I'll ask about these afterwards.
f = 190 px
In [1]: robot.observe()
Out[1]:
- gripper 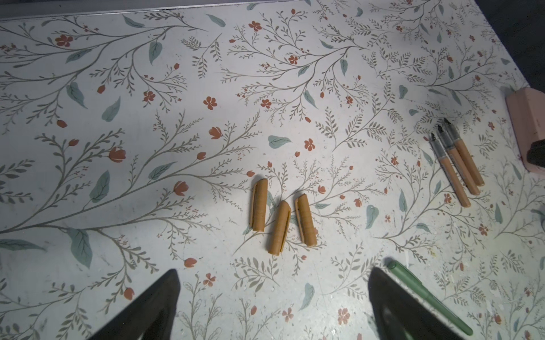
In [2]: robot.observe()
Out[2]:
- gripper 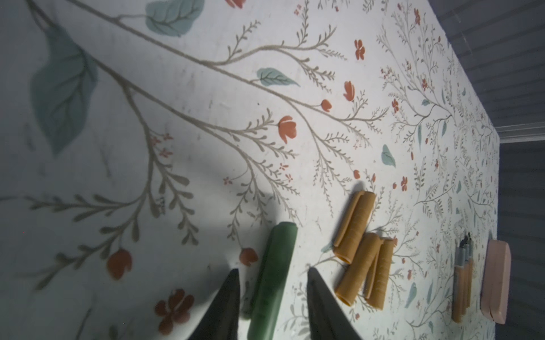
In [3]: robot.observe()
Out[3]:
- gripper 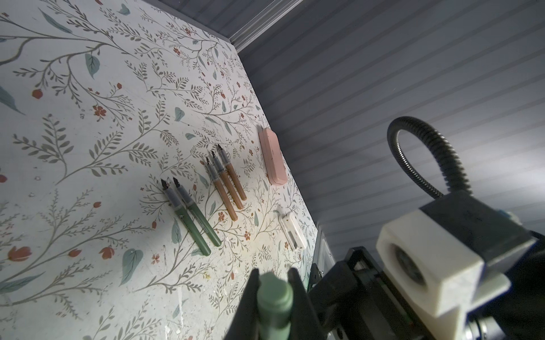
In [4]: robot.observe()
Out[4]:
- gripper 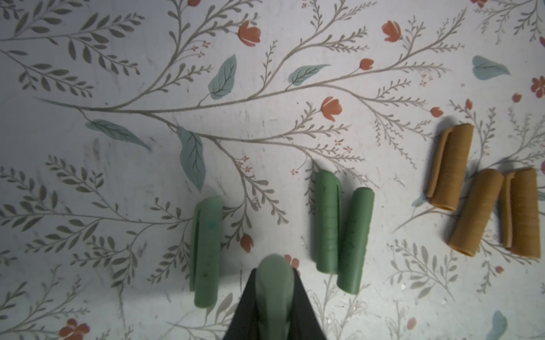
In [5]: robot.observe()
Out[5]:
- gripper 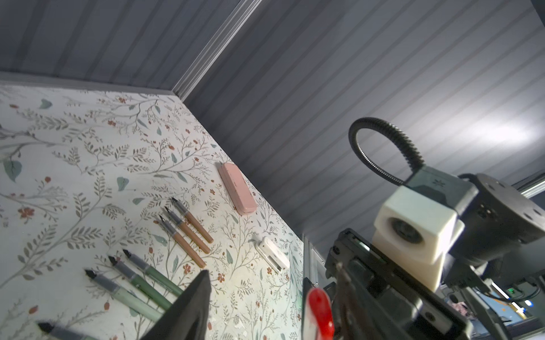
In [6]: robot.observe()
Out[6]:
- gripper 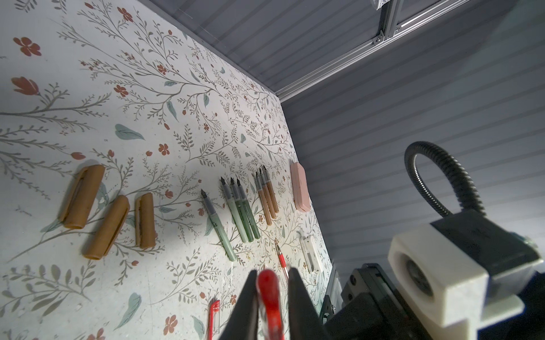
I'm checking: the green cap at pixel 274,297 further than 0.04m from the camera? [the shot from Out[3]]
Yes
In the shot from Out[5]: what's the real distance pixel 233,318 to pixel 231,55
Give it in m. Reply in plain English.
Pixel 233,318 and pixel 231,55 sit about 0.704m from each other.
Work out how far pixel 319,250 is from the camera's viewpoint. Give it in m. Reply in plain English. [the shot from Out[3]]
Seen from the camera, pixel 319,250 lies at a depth of 0.708m.
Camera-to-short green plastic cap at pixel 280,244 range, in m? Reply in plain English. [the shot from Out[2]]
The camera depth at the short green plastic cap at pixel 280,244 is 0.102m.
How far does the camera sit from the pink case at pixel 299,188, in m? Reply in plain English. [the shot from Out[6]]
The camera sees the pink case at pixel 299,188 at a depth of 0.637m.
